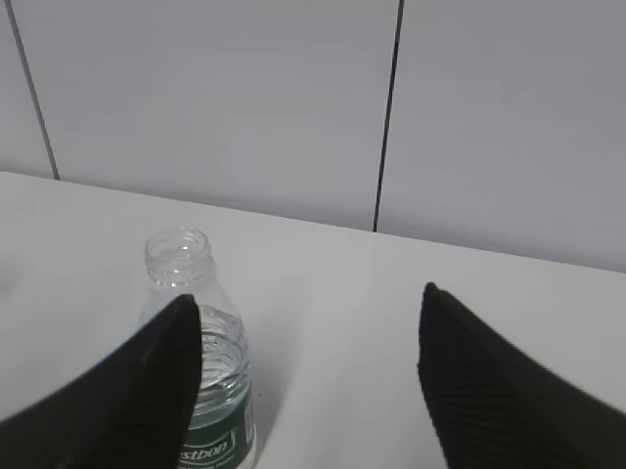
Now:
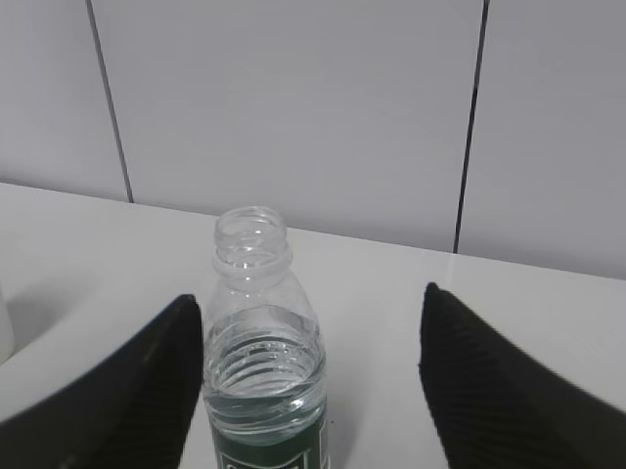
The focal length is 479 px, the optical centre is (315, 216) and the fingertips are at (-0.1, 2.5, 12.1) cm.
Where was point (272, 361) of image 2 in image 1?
[204, 352]
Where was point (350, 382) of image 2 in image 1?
[275, 356]
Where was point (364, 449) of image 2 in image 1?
[286, 417]
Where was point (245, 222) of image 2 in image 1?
[173, 239]
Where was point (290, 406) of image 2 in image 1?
[220, 394]
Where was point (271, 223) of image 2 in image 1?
[197, 242]
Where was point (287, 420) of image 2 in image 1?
[218, 406]
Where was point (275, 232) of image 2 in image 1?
[201, 252]
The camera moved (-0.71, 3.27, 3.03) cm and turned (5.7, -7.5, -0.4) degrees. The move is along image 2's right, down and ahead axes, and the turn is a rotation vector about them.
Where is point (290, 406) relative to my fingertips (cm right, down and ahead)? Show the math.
Match in image 1: (220, 394)
Lens distortion: small
With the camera's turn undone = (220, 394) rotated by (-5.7, 7.5, 0.4) degrees = (280, 446)
Disparity in y = 446 - 406 = 40 px
Pixels from centre = 446 - 216 = 230 px
Depth = (focal length * move down - pixels from centre * move ahead) / disparity = (479 * 3.27 - 230 * 3.03) / 40 = (1566.33 - 696.9) / 40 = 869.43 / 40 = 21.7 cm
Right of the camera = (x - centre x) * depth / focal length = (290 - 315) * 21.7 / 479 = -1.1 cm
Down from the camera = (y - centre y) * depth / focal length = (406 - 216) * 21.7 / 479 = 8.6 cm
Offset = (right, down, depth) - fingertips = (-1.1, 8.6, 21.7) - (-0.1, 2.5, 12.1) = (-1.0, 6.1, 9.6) cm
Between the fingers? no
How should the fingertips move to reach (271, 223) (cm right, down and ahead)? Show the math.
Match in image 1: (197, 242)
Lens distortion: small
With the camera's turn undone = (197, 242) rotated by (-5.7, 7.5, 0.4) degrees = (261, 289)
Disparity in y = 289 - 223 = 66 px
Pixels from centre = 289 - 216 = 73 px
Depth = (focal length * move down - pixels from centre * move ahead) / disparity = (479 * 3.27 - 73 * 3.03) / 66 = (1566.33 - 221.19) / 66 = 1345.14 / 66 = 20.4 cm
Right of the camera = (x - centre x) * depth / focal length = (271 - 315) * 20.4 / 479 = -1.9 cm
Down from the camera = (y - centre y) * depth / focal length = (223 - 216) * 20.4 / 479 = 0.3 cm
Offset = (right, down, depth) - fingertips = (-1.9, 0.3, 20.4) - (-0.1, 2.5, 12.1) = (-1.8, -2.2, 8.3) cm
Between the fingers? no
